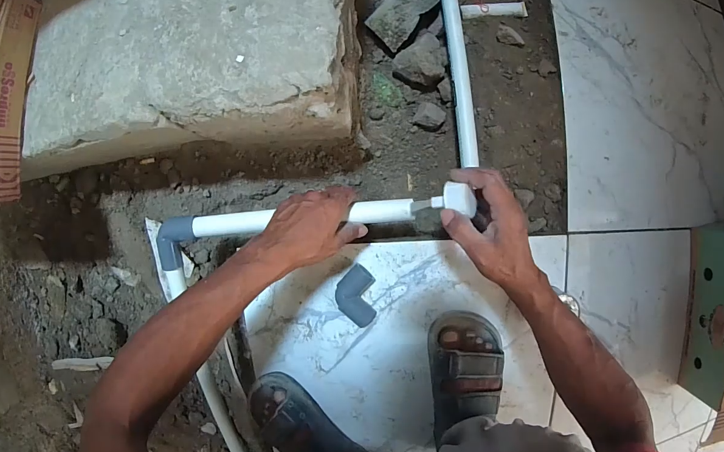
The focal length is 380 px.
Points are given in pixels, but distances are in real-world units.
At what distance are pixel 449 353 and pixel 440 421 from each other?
120mm

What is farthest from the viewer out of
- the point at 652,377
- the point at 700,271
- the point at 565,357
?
the point at 652,377

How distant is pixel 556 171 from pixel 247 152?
1.568 feet

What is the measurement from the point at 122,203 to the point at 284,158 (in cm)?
32.7

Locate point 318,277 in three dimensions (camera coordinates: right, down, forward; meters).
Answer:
(-0.064, 0.073, 0.535)

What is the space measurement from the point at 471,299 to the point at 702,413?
744 millimetres

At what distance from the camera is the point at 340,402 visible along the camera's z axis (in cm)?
56.0

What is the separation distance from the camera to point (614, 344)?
526mm

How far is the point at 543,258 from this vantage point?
524 mm

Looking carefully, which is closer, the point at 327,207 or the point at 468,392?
the point at 327,207

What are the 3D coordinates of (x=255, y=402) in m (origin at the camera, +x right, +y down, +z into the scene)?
(-0.179, 0.280, 0.537)

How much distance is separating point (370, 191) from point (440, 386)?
1.037 feet

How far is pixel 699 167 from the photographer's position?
48.5 cm

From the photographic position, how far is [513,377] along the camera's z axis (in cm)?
54.3

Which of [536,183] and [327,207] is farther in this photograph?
[536,183]

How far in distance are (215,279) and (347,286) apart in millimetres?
217

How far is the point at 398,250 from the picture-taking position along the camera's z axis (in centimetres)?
52.9

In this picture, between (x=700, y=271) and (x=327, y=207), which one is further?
(x=700, y=271)

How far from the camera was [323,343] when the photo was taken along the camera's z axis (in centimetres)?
54.7

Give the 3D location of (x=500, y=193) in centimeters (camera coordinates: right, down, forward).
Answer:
(13.3, -3.3, 34.3)

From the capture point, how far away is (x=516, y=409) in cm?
54.3

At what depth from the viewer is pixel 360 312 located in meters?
0.516

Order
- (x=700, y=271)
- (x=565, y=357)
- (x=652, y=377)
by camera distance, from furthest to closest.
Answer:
(x=652, y=377) > (x=700, y=271) > (x=565, y=357)
